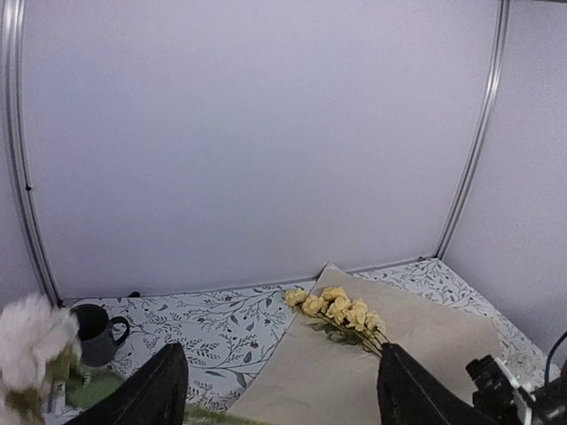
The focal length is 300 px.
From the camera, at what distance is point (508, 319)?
714 mm

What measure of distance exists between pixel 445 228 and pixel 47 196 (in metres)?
1.152

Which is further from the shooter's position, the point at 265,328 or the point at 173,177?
the point at 265,328

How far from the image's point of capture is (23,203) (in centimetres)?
43.4

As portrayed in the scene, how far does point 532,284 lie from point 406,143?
0.571 m

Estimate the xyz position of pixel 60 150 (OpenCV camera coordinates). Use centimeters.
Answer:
(-40.8, -10.7, 45.0)

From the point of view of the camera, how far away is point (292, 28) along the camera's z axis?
0.511 meters

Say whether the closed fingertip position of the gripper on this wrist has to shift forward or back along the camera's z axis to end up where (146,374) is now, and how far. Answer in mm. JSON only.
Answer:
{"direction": "back", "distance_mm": 24}

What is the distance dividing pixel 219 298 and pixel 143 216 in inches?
10.00

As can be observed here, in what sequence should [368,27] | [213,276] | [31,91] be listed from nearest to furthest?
[31,91] < [368,27] < [213,276]

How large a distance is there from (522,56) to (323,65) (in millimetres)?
662

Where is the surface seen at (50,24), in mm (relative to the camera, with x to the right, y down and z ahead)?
(-396, -317, 346)

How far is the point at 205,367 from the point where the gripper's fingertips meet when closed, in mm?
483

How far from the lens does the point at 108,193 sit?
1.710ft

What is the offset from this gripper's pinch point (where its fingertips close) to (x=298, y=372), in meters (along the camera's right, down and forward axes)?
(0.031, 0.254, 0.413)

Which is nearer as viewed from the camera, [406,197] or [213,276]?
[213,276]

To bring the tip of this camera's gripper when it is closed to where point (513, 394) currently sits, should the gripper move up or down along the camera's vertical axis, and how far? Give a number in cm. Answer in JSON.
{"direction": "down", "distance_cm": 9.3}

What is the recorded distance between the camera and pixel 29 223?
17.82 inches

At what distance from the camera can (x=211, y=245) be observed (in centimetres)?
65.5

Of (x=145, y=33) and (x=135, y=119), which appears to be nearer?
(x=145, y=33)

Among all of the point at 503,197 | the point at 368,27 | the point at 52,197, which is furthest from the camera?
the point at 503,197

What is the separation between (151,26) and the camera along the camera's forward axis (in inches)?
16.64

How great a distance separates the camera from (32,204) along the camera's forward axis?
1.497 feet

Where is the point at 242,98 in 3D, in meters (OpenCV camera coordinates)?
(-0.073, -0.208, 0.543)

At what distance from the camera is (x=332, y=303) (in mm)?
669

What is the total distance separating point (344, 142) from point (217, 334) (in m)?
0.497

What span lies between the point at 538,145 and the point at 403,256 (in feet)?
1.827
